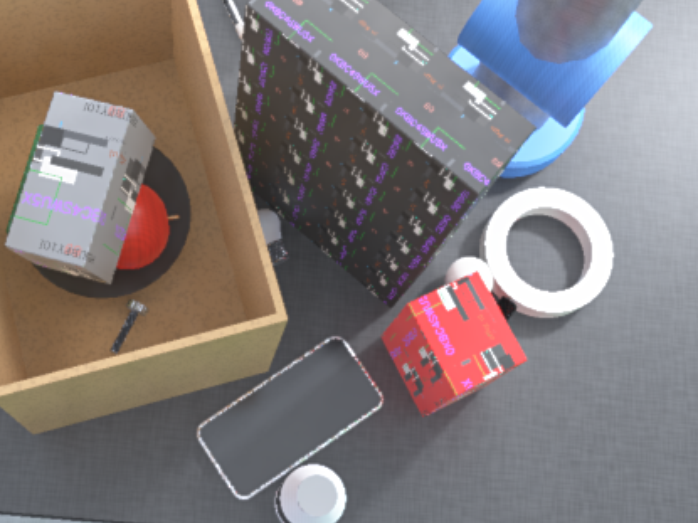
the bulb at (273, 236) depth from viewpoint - 40.2 in
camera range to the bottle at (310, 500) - 35.1 in
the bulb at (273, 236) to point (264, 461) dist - 7.4 in
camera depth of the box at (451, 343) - 35.6 in
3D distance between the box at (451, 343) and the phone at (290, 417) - 6.7 in
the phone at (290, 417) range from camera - 39.4 in
